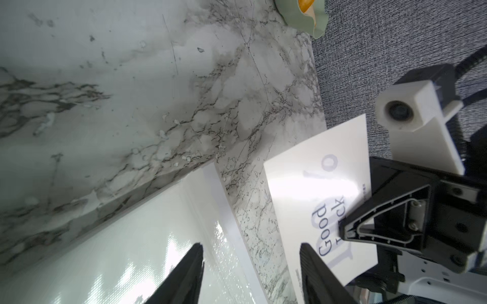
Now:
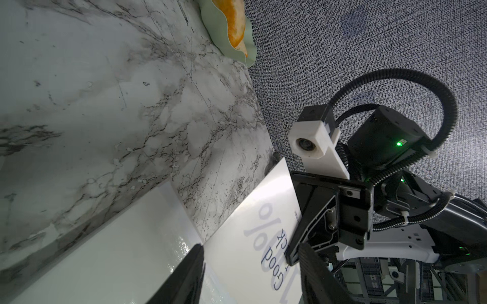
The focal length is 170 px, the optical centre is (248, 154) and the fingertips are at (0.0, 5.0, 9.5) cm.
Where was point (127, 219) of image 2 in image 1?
[169, 196]
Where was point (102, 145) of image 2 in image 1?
[149, 113]
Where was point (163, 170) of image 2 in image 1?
[208, 149]
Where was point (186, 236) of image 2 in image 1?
[225, 225]
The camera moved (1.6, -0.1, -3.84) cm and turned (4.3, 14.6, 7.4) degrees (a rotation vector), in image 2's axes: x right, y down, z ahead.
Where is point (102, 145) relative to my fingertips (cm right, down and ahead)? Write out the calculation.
Match in image 1: (149, 113)
Lens distortion: small
Corrected for the turn = (149, 113) rotated by (-4.3, -14.6, -7.4) degrees = (76, 138)
Disparity in x = 76 − 102 = -26 px
Pixels from centre = 76 − 248 = -172 px
Depth = (focal length × move right − pixels from centre × move ahead) ÷ disparity = (170 × 1.6 − (-172) × (-3.84)) ÷ (-26) = (272 − 660.48) ÷ (-26) = -388.48 ÷ (-26) = 14.9 cm
Right of the camera = (x − centre x) × depth ÷ focal length = (102 − 248) × 14.9 ÷ 170 = -12.8 cm
Down from the camera = (y − centre y) × depth ÷ focal length = (145 − 154) × 14.9 ÷ 170 = -0.8 cm
From the fingertips = (right, down, depth) − fingertips = (-12.8, -0.8, 14.9) − (0.0, 5.0, 9.5) = (-12.8, -5.8, 5.4) cm
Is that point where the fingertips would close? no
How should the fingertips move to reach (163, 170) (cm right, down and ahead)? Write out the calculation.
Match in image 1: (208, 149)
Lens distortion: small
Corrected for the turn = (208, 149) rotated by (-4.3, -14.6, -7.4) degrees = (159, 171)
Disparity in x = 159 − 163 = -4 px, too small to triangulate
Depth by eye ≈ 20.9 cm
Right of the camera ≈ -10.5 cm
Down from the camera ≈ 1.8 cm
From the fingertips = (right, down, depth) − fingertips = (-10.5, 1.8, 20.9) − (0.0, 5.0, 9.5) = (-10.5, -3.2, 11.4) cm
Is that point where the fingertips would close? no
